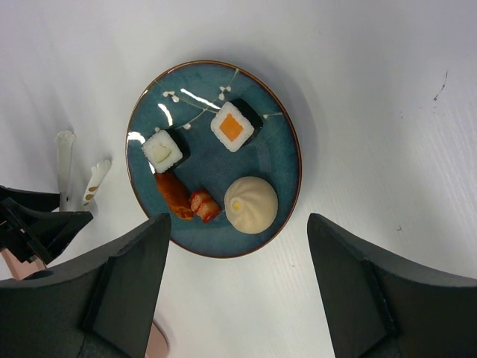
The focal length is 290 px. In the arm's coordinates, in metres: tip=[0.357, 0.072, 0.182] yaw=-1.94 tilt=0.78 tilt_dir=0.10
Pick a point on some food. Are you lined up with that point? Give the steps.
Food: pixel (250, 199)
Spot straight below the gripper: (301, 175)
Offset right in the image ≈ -0.044 m
Offset up in the image ≈ -0.023 m
Image right, in the arm's axes = (cos(yaw), sin(yaw)) = (cos(-1.94), sin(-1.94)) = (-0.361, -0.933)
Image up, in the arm's axes = (-sin(yaw), cos(yaw)) = (0.933, -0.361)
Move = offset right × image right + offset up × image up = -0.044 × (-0.361, -0.933) + (-0.023) × (0.933, -0.361) = (-0.006, 0.049) m
Goal = tip + move = (0.357, 0.072) + (-0.006, 0.049) = (0.351, 0.121) m
Distance to move = √((-0.006)² + 0.049²) = 0.049 m
Lined up (within 0.02 m)? 0.049 ≥ 0.02, so no
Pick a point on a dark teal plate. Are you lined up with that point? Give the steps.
Dark teal plate: pixel (188, 95)
Spot straight below the gripper: (301, 175)
Offset right in the image ≈ -0.127 m
Offset up in the image ≈ 0.081 m
Image right, in the arm's axes = (cos(yaw), sin(yaw)) = (cos(-1.94), sin(-1.94)) = (-0.361, -0.933)
Image up, in the arm's axes = (-sin(yaw), cos(yaw)) = (0.933, -0.361)
Move = offset right × image right + offset up × image up = -0.127 × (-0.361, -0.933) + 0.081 × (0.933, -0.361) = (0.121, 0.089) m
Goal = tip + move = (0.357, 0.072) + (0.121, 0.089) = (0.478, 0.161) m
Distance to move = √(0.121² + 0.089²) = 0.150 m
Lined up (within 0.02 m)? 0.150 ≥ 0.02, so no
